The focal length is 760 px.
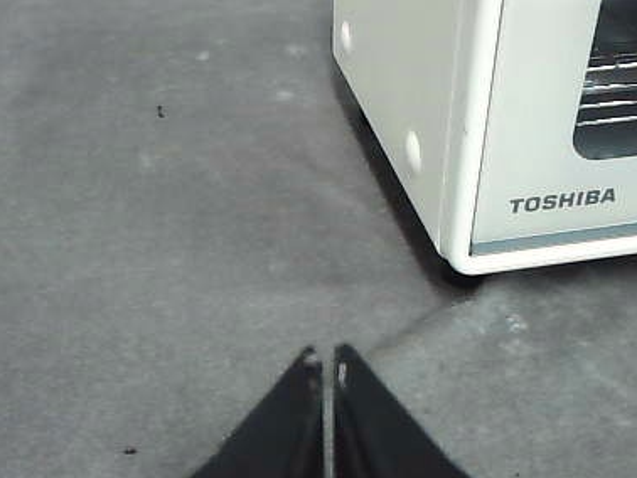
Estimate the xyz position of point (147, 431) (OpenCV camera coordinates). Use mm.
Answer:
(-57, 64, 261)

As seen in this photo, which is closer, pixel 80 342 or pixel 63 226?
pixel 80 342

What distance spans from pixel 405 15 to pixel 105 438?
188mm

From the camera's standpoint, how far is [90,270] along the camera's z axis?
1.081 feet

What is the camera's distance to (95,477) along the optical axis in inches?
9.73

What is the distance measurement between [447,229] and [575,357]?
68 millimetres

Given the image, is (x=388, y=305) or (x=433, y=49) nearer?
(x=433, y=49)

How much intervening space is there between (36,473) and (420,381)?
0.429 feet

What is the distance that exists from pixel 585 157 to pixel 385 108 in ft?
0.331

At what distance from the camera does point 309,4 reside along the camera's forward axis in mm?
592

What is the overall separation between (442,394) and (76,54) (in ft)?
1.194

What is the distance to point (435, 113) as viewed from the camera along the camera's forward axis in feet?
0.889

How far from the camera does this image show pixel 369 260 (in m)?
0.335

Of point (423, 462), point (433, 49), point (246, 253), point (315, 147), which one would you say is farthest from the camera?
point (315, 147)

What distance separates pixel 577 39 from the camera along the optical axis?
23.8 centimetres

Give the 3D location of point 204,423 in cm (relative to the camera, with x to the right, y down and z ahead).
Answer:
(-3.8, 6.2, 26.4)

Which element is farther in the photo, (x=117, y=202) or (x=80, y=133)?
(x=80, y=133)

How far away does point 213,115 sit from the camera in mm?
444

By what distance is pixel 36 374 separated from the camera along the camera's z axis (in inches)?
11.11

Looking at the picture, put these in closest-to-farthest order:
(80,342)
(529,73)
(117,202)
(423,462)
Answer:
(423,462) → (529,73) → (80,342) → (117,202)

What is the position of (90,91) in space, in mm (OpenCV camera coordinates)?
(-140, -91, 468)

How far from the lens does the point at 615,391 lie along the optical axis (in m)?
0.275

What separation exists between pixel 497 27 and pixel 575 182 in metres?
0.074
